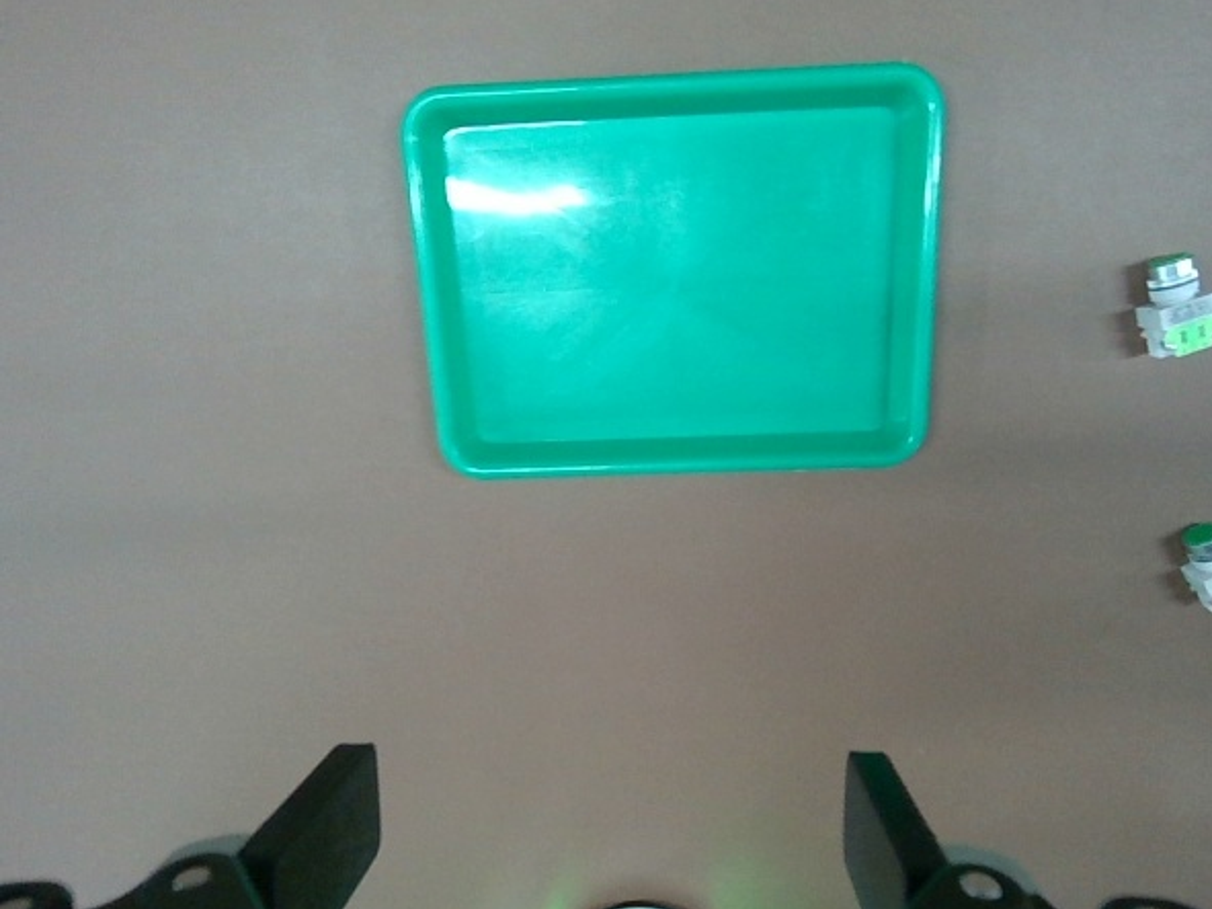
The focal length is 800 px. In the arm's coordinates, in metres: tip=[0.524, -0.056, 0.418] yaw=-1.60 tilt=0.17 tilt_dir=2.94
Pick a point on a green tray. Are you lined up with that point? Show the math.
Green tray: at (675, 273)
Where the gripper would land: (665, 434)
Gap right in the picture ~ 0.009 m
Gap up in the picture ~ 0.111 m
Picture right, in the arm's axes = (cos(yaw), sin(yaw)) = (cos(-1.60), sin(-1.60)) = (-0.029, -1.000)
Picture up, in the arm's axes = (-sin(yaw), cos(yaw)) = (1.000, -0.029)
Move = gap right * picture right + gap up * picture up = 0.009 * (-0.029, -1.000) + 0.111 * (1.000, -0.029) = (0.111, -0.012) m
New position = tip + move = (0.524, -0.056) + (0.111, -0.012) = (0.635, -0.068) m
Length of the move = sqrt(0.111**2 + (-0.012)**2) = 0.112 m
Lined up (within 0.02 m)? 0.112 >= 0.02, so no
